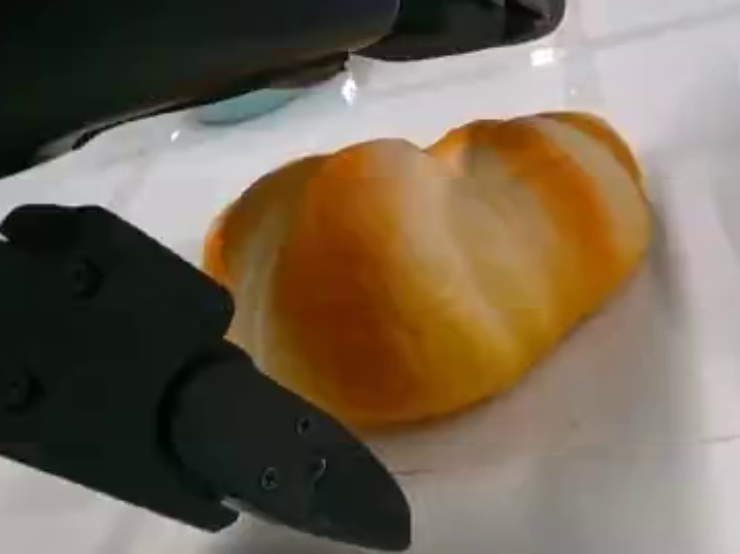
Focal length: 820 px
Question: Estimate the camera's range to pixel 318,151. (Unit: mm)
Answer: 287 millimetres

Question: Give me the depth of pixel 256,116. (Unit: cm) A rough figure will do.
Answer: 33 centimetres

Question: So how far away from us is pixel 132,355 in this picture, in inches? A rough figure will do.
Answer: 4 inches

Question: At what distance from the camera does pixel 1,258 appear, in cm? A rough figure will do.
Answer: 8 centimetres

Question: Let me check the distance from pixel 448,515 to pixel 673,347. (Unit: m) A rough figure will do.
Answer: 0.06 metres

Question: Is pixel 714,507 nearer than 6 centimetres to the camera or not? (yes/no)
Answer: no

